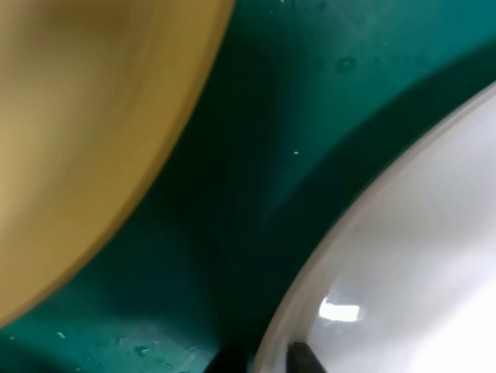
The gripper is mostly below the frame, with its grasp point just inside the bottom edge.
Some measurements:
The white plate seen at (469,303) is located 5.4cm from the end effector's fingertips.
